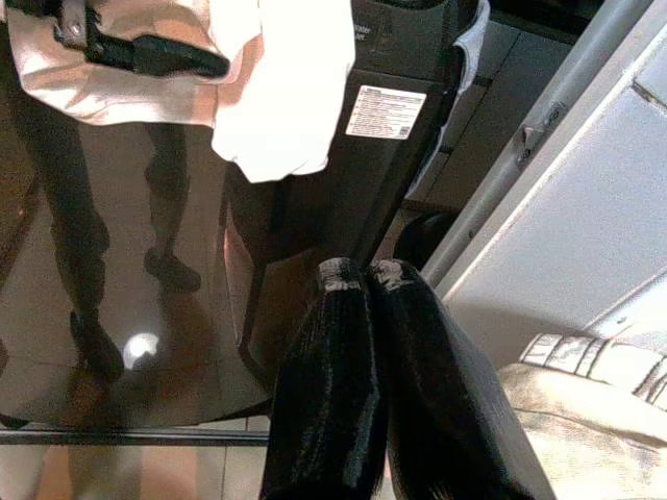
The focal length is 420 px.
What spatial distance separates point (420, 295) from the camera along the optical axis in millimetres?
74

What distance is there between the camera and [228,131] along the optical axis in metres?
0.269

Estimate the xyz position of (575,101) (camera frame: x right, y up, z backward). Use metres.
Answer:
(0.185, 0.108, -0.317)

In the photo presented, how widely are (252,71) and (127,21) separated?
6.9cm

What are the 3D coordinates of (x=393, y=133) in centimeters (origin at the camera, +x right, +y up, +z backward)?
(5.0, 9.0, -34.4)

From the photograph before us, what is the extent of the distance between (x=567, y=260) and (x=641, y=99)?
123mm

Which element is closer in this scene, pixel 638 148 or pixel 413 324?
pixel 413 324

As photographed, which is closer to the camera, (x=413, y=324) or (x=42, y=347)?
(x=413, y=324)

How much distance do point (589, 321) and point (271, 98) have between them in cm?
27.5

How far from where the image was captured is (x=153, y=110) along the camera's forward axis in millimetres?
270

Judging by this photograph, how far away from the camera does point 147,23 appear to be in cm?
22.5

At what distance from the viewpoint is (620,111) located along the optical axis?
29.4 centimetres

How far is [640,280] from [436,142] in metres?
0.183

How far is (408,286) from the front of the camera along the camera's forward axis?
7.6 centimetres

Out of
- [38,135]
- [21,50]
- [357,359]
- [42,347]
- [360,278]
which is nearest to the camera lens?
[357,359]

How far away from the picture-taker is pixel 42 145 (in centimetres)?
31.7

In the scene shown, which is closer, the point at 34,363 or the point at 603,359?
the point at 603,359

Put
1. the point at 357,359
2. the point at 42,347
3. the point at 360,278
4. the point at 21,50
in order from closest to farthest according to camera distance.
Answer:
1. the point at 357,359
2. the point at 360,278
3. the point at 21,50
4. the point at 42,347

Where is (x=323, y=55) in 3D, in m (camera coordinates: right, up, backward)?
(-0.005, 0.115, -0.257)

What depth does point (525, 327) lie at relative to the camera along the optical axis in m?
0.362

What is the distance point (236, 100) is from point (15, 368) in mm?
550

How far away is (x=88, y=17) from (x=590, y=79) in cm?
32.6

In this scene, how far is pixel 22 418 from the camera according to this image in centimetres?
68.7
